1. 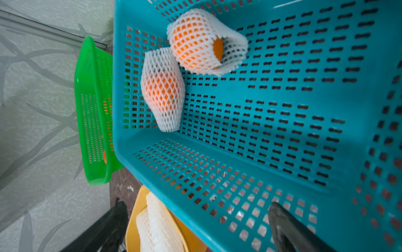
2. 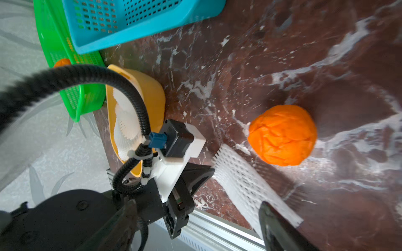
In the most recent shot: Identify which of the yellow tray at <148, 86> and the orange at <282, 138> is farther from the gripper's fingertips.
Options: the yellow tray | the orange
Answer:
the yellow tray
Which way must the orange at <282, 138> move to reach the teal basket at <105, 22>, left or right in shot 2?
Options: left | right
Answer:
left
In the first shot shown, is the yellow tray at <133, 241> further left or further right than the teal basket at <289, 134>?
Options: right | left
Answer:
left
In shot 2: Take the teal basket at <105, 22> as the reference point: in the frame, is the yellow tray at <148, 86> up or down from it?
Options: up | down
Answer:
down
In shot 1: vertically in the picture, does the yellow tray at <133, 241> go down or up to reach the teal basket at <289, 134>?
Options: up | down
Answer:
up
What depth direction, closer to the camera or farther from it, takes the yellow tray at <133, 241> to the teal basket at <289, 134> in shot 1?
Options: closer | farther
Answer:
closer
